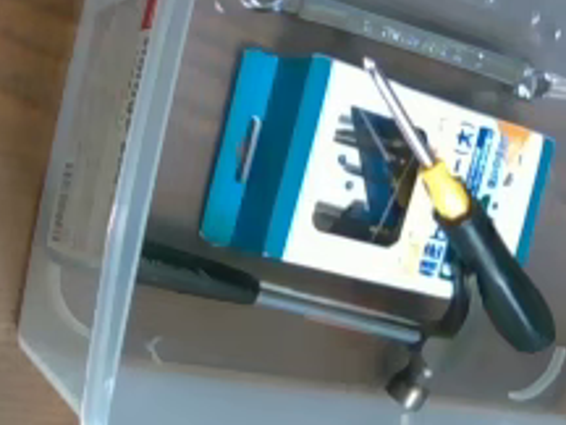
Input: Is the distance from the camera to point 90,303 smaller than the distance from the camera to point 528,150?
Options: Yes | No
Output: Yes
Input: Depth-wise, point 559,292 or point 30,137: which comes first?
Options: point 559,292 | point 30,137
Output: point 30,137
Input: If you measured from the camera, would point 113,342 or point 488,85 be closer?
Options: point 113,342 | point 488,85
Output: point 113,342
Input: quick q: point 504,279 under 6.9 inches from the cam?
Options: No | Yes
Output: No
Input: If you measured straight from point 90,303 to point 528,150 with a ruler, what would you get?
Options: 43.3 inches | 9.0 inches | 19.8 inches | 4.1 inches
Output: 9.0 inches
